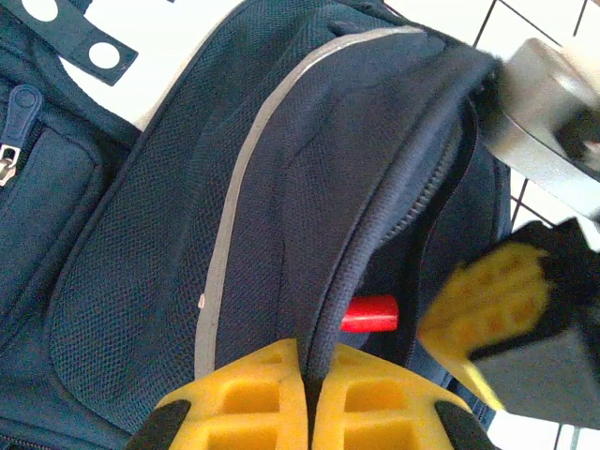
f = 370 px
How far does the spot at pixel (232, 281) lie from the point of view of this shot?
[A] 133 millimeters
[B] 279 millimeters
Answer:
A
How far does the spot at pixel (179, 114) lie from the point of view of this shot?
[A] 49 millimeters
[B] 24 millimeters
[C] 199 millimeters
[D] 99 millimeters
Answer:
C
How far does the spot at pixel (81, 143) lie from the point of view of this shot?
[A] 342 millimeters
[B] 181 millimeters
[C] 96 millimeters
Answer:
B
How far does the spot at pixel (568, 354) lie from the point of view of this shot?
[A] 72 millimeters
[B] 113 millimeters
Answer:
B
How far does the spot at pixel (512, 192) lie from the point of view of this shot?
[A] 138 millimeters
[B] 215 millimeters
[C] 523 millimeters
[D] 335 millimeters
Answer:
D
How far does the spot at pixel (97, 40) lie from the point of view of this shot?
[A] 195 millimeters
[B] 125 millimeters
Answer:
A
